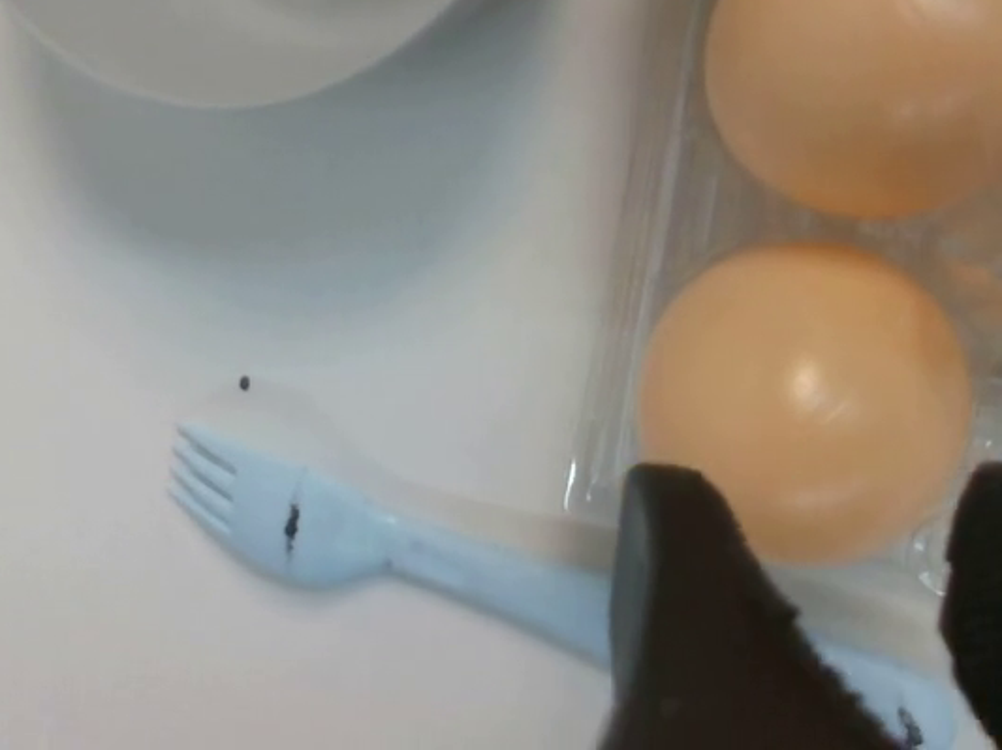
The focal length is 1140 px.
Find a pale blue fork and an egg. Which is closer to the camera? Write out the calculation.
Pale blue fork: at (297, 525), depth ≈ 23.7 cm
Egg: at (807, 382), depth ≈ 14.4 cm
Compare the depths: 14.4 < 23.7
Closer: egg
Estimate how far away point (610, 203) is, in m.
0.20
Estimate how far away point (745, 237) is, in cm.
19.5
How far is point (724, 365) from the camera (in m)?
0.15
